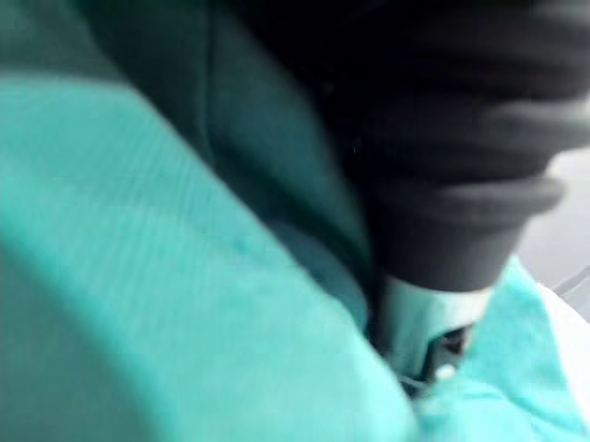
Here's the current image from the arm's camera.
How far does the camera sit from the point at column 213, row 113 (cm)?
6.8
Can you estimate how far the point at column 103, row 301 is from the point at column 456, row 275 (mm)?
94
